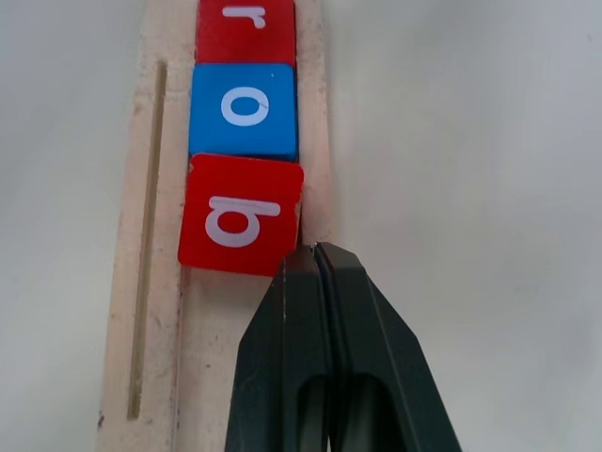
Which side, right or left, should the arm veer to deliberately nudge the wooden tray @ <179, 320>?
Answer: Left
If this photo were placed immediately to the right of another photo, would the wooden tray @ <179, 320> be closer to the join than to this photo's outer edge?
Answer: Yes
